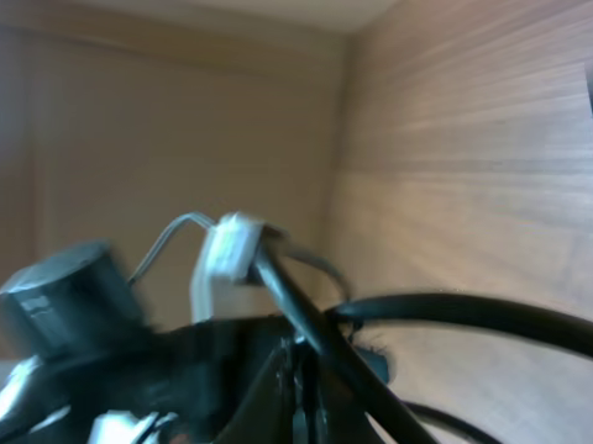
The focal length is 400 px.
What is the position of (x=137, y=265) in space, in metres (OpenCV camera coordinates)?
(-0.346, 0.096, 0.878)

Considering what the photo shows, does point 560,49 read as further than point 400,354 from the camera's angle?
No

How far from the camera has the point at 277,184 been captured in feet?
2.90

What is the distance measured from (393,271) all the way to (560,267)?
0.944 feet

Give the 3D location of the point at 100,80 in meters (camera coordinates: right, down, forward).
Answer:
(-0.381, -0.275, 0.781)

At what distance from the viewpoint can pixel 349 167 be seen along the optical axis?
2.635 ft

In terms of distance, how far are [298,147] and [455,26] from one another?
1.438 feet

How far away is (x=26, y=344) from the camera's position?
253 millimetres

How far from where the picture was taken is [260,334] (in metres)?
0.23

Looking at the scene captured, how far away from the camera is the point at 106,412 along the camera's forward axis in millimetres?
252

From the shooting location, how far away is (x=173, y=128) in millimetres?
822

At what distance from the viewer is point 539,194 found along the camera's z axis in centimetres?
35.0

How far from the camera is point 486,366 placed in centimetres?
40.0

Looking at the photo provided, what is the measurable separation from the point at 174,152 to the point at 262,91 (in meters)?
0.22

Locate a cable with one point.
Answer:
(505, 313)

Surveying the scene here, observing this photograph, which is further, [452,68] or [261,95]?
[261,95]

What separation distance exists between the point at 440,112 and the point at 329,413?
508mm

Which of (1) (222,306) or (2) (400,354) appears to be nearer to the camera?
(1) (222,306)
